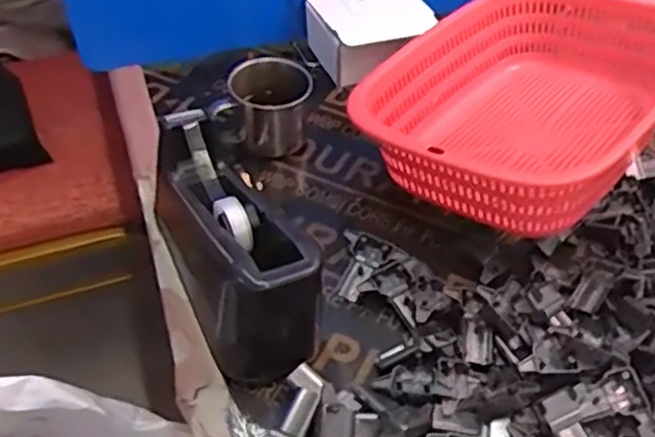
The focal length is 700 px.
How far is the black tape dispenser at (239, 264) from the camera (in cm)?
54.7
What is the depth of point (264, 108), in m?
0.650
